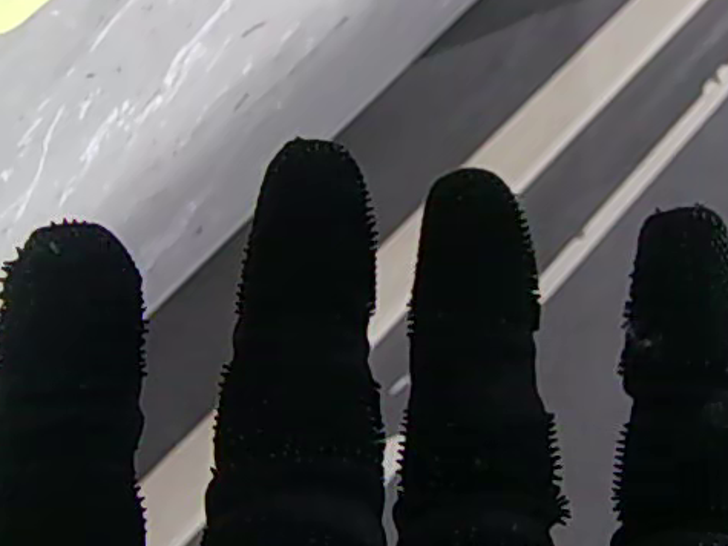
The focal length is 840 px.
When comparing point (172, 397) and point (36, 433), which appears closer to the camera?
point (36, 433)

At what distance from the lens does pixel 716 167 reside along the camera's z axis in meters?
0.56

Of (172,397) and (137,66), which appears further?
(172,397)

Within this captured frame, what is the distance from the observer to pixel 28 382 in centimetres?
10.5

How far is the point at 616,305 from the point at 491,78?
17.3 centimetres

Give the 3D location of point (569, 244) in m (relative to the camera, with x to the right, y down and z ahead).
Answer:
(0.137, -0.019, 0.545)

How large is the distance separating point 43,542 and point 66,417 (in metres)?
0.01

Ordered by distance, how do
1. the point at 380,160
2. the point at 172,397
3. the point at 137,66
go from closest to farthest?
the point at 137,66, the point at 172,397, the point at 380,160

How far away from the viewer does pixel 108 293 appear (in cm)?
11.0

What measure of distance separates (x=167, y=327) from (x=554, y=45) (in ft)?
1.02

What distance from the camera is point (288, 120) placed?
1.402 feet

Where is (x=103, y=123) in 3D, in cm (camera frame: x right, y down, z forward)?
(-8.1, -4.8, 27.4)

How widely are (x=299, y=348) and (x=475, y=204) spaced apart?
3.9 centimetres

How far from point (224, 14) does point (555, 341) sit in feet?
1.10

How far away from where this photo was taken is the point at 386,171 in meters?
0.53

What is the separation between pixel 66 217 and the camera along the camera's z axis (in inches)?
12.16

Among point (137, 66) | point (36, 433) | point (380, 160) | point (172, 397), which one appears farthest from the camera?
point (380, 160)

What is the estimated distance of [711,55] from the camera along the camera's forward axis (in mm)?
574

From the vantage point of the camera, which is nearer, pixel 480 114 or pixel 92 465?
pixel 92 465

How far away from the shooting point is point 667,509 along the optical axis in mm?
110

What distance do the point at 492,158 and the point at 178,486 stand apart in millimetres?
270

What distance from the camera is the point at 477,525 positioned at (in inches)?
4.19

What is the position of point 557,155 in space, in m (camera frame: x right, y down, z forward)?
(0.131, -0.079, 0.550)
